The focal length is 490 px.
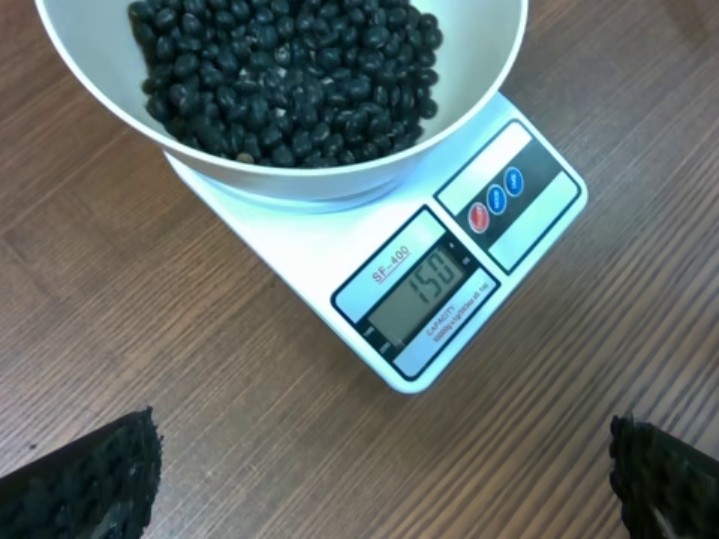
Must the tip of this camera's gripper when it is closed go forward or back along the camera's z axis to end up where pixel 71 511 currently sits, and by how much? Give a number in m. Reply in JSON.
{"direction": "back", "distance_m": 0.020}

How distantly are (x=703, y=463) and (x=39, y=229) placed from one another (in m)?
0.274

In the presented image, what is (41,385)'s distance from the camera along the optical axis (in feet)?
0.749

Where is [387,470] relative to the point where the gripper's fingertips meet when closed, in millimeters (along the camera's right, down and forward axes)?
(7, 63, 137)

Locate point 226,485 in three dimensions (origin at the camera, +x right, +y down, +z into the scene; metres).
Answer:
(-0.060, 0.098, 0.225)

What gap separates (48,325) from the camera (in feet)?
0.769

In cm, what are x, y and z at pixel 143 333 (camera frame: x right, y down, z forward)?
(-10.1, 3.0, 23.7)

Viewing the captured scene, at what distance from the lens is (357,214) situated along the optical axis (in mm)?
234

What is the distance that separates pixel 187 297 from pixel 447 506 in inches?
6.35

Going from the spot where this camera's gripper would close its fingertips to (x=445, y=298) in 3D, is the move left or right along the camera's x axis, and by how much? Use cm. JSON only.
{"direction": "right", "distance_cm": 3.6}

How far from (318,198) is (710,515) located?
0.158 m

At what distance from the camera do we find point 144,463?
93mm

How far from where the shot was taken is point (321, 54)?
0.716 feet

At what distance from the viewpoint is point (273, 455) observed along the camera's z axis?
9.02 inches

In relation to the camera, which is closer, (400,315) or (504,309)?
(400,315)

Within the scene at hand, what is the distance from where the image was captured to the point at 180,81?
214 mm

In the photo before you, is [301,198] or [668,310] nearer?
[301,198]

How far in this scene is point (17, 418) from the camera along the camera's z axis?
0.224 m

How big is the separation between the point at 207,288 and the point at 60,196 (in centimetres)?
8.5

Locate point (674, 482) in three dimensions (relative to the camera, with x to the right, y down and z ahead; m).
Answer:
(0.052, 0.035, 0.075)

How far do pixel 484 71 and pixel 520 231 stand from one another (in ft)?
0.296

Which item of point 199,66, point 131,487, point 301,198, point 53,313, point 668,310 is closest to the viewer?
point 131,487

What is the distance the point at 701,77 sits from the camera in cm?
30.3

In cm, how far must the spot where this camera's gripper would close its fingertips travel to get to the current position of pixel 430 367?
13.7

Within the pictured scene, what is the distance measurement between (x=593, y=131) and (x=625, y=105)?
0.031m

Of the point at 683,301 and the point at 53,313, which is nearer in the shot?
the point at 53,313

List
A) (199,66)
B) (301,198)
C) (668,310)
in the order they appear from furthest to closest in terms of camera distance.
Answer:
(668,310)
(199,66)
(301,198)
